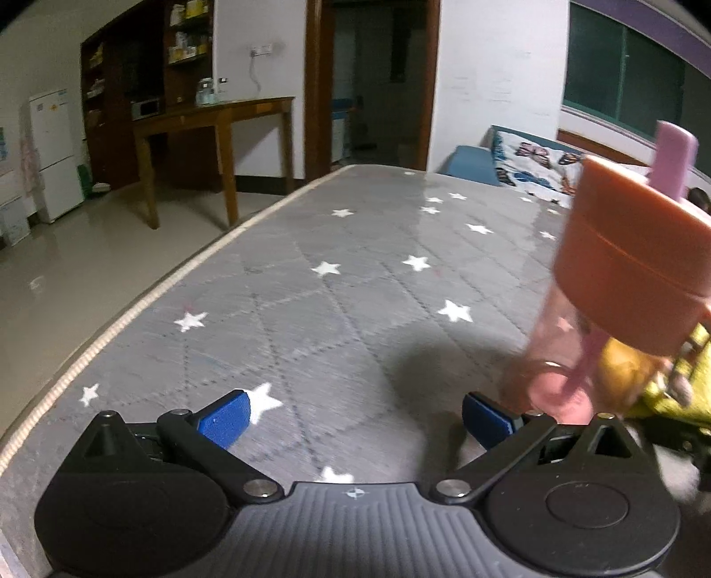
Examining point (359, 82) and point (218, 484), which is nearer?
point (218, 484)

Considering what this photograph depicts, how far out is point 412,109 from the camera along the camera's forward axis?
312.1 centimetres

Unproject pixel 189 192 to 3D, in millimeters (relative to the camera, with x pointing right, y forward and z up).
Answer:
(-1438, 2443, 1049)

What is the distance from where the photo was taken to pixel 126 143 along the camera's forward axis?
2589 millimetres

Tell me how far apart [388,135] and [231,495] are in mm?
4085

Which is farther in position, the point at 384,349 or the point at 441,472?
the point at 384,349

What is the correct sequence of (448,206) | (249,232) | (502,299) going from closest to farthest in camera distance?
(502,299), (249,232), (448,206)

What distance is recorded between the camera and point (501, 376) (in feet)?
0.576

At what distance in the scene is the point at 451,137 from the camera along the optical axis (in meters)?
1.729

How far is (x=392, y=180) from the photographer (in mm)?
474

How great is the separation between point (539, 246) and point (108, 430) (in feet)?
1.260

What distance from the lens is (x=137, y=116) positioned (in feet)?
9.283

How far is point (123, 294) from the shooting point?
1.304m

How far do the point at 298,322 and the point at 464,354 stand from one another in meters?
0.104

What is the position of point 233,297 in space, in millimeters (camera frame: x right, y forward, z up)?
(-88, 225, 12)

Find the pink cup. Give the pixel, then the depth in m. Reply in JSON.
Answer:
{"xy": [622, 285], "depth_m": 0.084}

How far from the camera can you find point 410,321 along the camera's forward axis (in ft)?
0.693

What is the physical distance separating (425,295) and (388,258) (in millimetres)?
58
